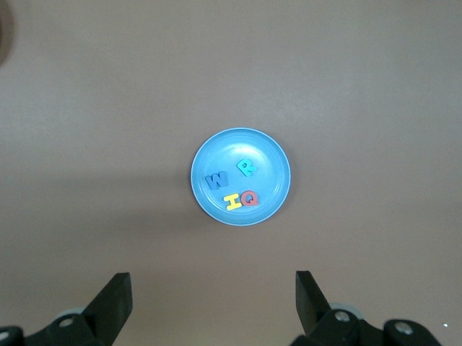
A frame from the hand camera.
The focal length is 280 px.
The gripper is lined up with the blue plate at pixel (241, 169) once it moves 1.3 inches right and 0.9 inches up.
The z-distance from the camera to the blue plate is 22.4 inches.
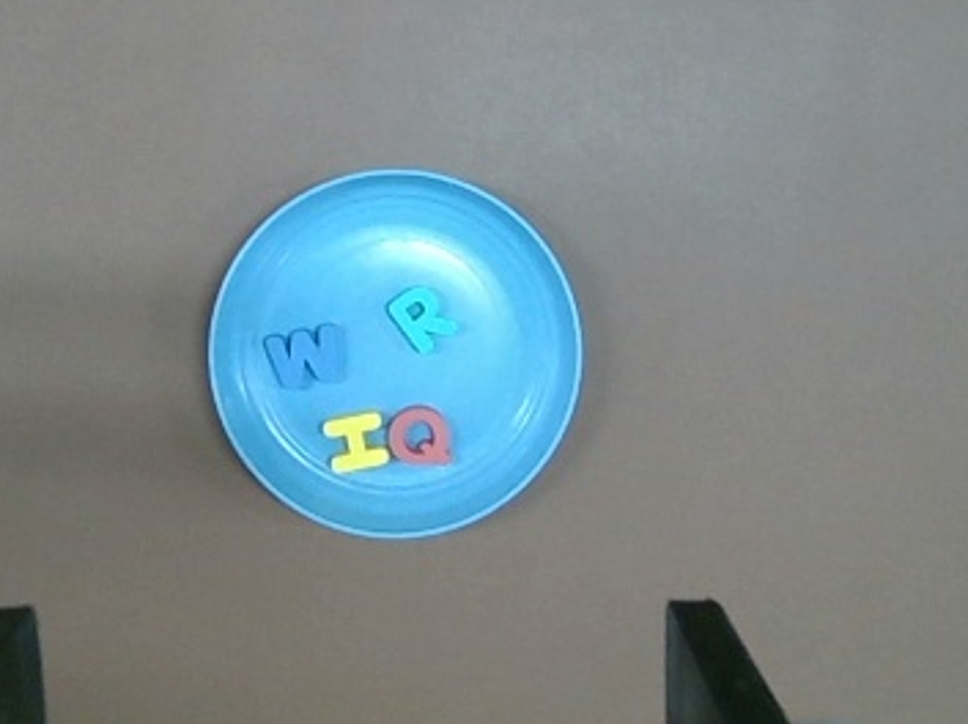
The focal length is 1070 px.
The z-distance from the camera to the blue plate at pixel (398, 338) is 22.9 inches.
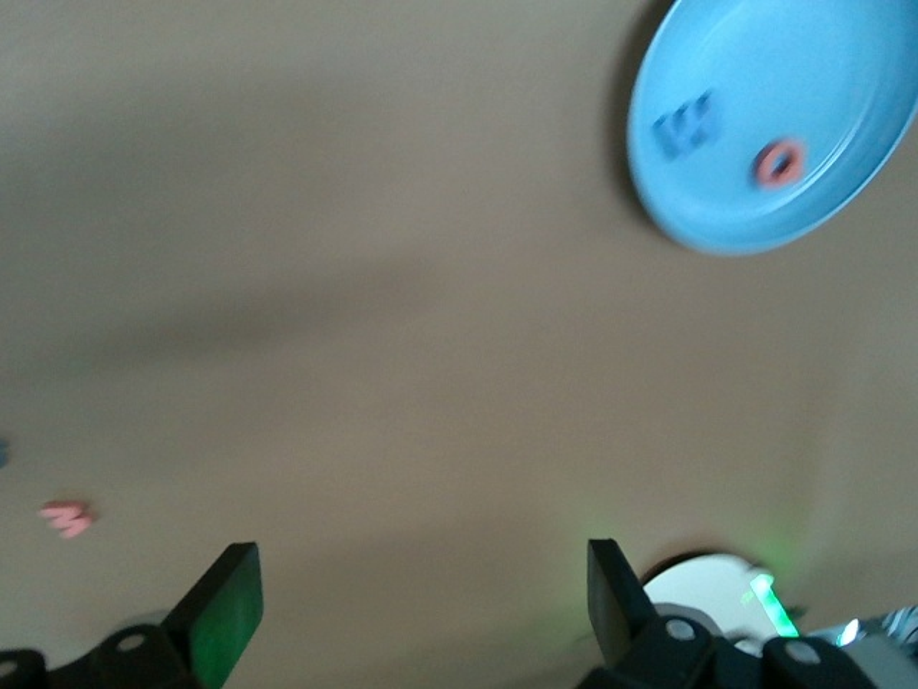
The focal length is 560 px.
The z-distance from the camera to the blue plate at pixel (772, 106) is 14.4 inches.
